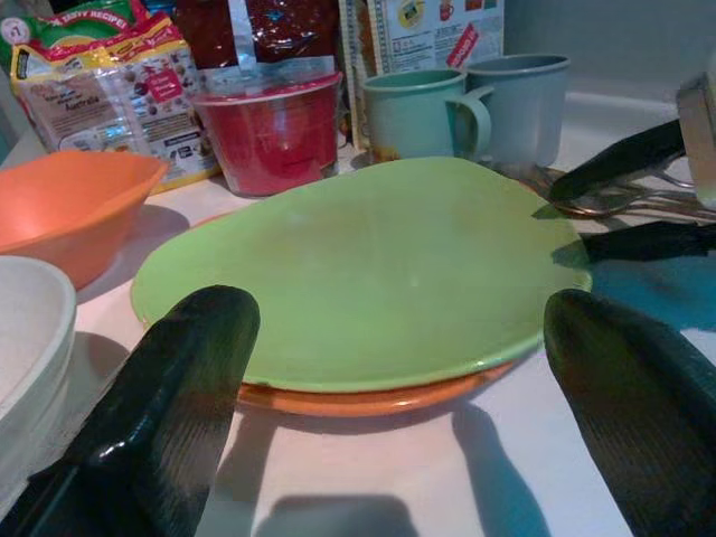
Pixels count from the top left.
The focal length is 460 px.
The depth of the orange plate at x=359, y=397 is 141 millimeters.
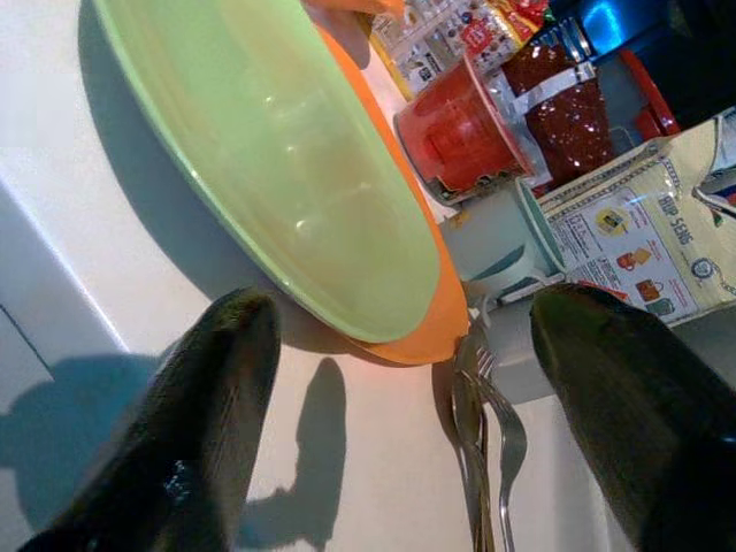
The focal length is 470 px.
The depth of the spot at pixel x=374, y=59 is 467 millimeters.
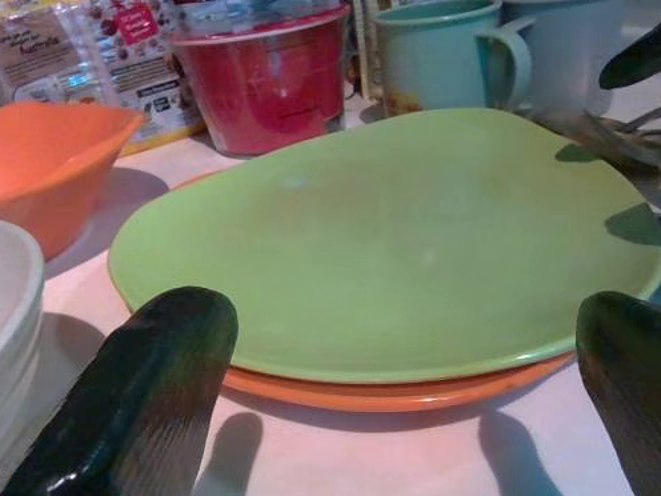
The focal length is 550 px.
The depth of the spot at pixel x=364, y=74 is 464 millimeters.
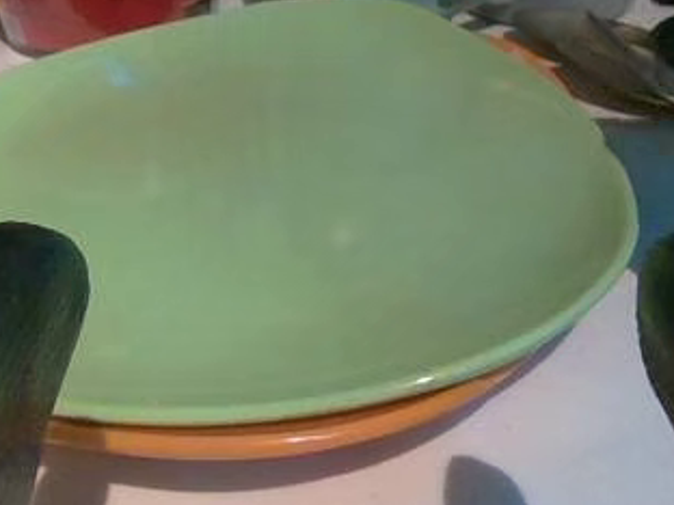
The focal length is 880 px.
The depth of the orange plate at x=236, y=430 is 146 millimeters.
